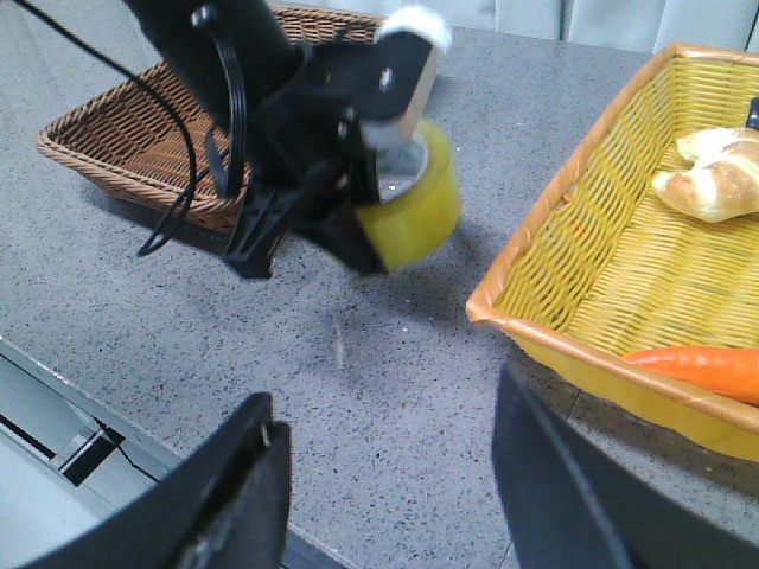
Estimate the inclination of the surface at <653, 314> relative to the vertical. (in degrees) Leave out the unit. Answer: 84
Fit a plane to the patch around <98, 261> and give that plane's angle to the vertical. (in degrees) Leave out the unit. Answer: 90
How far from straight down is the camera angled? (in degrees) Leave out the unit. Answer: 45
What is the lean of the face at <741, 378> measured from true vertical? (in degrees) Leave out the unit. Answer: 55
